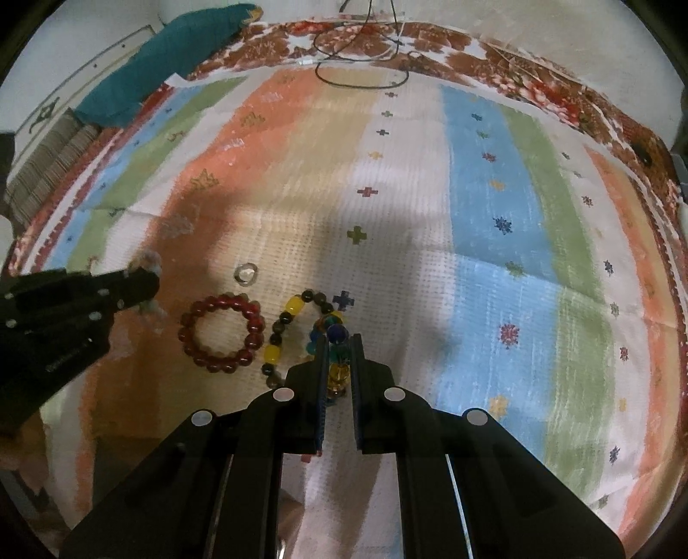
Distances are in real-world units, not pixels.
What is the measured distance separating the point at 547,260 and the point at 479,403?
0.536ft

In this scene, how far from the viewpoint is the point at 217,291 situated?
211mm

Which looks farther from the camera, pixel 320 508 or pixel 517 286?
pixel 517 286

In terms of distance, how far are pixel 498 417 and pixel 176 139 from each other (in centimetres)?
54.4

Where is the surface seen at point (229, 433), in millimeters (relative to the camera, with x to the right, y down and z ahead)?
(-33, 44, 62)

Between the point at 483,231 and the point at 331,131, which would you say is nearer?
the point at 483,231

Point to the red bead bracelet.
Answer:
(224, 333)

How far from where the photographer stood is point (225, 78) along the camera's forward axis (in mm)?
430

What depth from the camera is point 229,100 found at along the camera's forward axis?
362 millimetres

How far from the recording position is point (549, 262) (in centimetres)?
21.1

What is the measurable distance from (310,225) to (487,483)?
22.5 cm

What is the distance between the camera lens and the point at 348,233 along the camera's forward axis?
22.5 cm

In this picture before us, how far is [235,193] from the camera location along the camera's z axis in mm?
258

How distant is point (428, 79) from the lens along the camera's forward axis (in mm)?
386

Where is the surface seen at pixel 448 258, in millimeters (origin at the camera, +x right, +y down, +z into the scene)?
(85, -19, 203)

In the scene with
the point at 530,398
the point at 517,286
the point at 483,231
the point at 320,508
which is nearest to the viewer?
the point at 320,508

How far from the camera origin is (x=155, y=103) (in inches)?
16.03

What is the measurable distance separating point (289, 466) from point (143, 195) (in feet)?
1.172
